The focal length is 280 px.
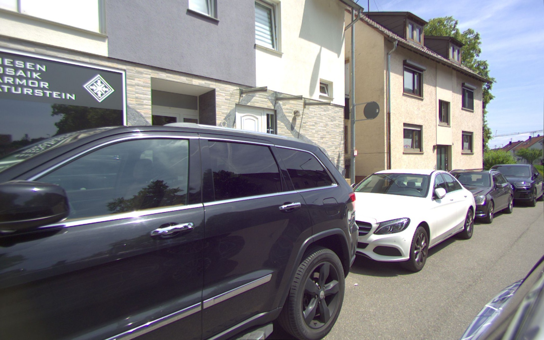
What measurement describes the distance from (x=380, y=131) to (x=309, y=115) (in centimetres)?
522

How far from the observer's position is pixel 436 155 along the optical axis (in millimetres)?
15351

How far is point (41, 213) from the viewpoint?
246 cm

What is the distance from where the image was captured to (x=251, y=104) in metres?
7.39

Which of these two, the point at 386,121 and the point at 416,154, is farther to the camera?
the point at 416,154

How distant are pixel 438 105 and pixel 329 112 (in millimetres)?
9383

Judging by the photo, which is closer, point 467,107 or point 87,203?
point 87,203

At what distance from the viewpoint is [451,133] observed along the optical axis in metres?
16.5

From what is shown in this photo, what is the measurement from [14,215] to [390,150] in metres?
12.7

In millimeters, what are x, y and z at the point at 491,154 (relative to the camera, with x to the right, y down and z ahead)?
(19913, -1076, 25102)

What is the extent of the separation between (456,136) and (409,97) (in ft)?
18.8

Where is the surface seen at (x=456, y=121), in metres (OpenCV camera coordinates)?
(11.32, -2.65, 16.90)

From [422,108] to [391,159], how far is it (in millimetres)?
3928

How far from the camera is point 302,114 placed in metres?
8.72

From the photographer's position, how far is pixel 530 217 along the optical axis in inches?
335

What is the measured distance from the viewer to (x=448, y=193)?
5.22 metres

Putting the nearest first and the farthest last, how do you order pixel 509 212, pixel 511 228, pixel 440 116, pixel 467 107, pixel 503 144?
pixel 511 228, pixel 509 212, pixel 440 116, pixel 467 107, pixel 503 144

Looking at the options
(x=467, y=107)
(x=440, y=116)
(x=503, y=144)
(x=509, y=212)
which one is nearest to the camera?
(x=509, y=212)

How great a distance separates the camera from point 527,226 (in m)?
7.17

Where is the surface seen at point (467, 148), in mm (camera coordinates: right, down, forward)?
(13083, -1175, 18481)

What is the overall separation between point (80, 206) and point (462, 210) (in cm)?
630

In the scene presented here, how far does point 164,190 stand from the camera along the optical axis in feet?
10.4

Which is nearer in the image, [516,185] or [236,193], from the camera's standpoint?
[236,193]
